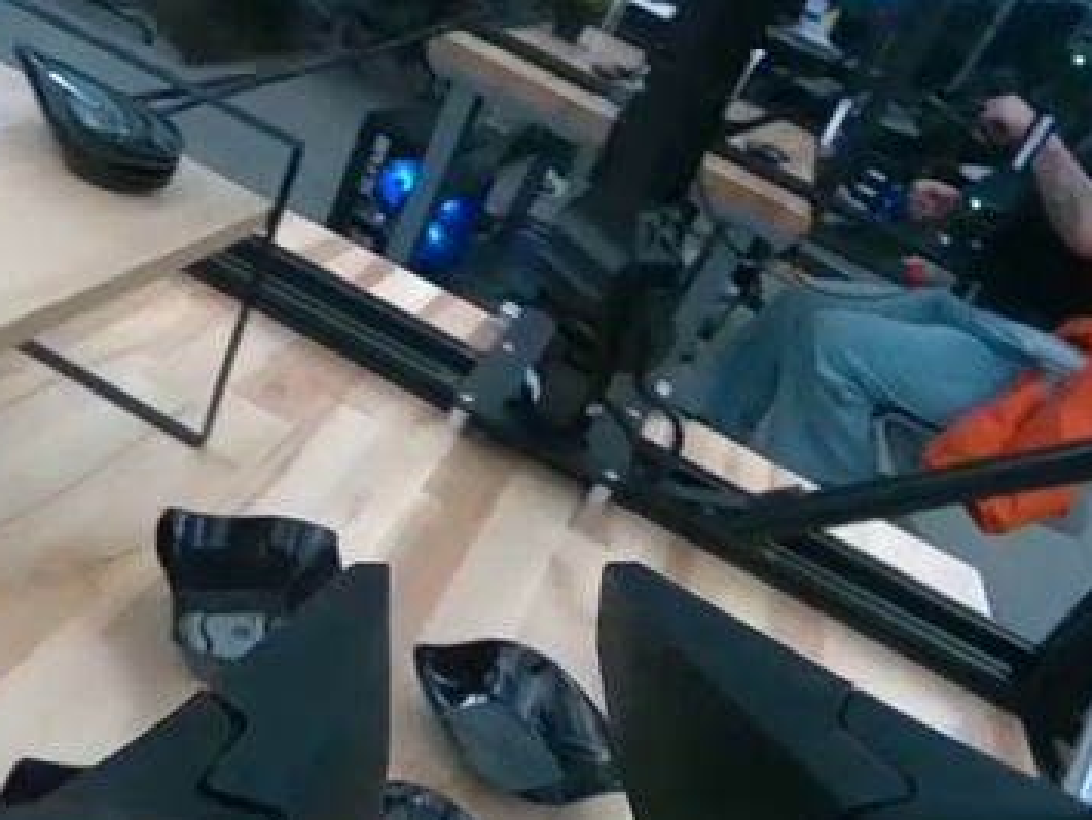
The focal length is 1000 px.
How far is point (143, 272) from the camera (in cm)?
39.5
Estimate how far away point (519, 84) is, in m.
1.863
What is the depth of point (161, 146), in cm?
43.7
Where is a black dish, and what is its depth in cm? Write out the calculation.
Pixel: (522, 722)
Opposite edges: (497, 642), (537, 801)
Size in pixels = √((537 − 497)² + (801 − 642)²) = 164 px
Real size ≈ 7.4 cm
Distance from the camera = focal length × real size ÷ size in pixels = 1000 × 7.4 ÷ 164 = 45.1 cm
